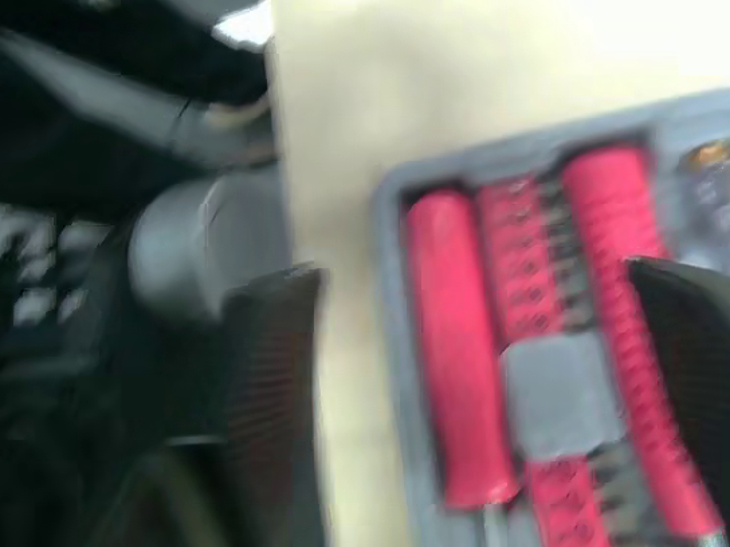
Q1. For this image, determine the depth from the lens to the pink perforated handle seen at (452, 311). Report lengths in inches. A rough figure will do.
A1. 6 in

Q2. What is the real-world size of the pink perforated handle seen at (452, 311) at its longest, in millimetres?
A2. 89 mm

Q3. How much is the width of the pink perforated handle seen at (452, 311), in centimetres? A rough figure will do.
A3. 2 cm

